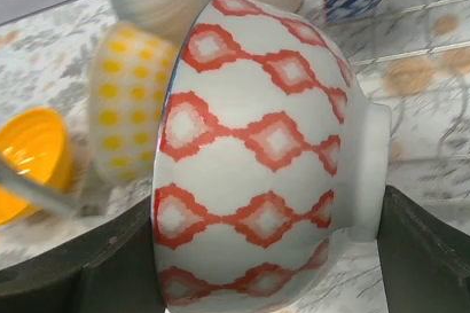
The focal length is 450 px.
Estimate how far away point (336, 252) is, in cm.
13.8
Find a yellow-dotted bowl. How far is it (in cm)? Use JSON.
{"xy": [133, 63], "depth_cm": 28.2}
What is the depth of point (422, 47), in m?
0.363
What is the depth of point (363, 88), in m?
0.367
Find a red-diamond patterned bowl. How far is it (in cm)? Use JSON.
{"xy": [273, 147], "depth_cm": 11.4}
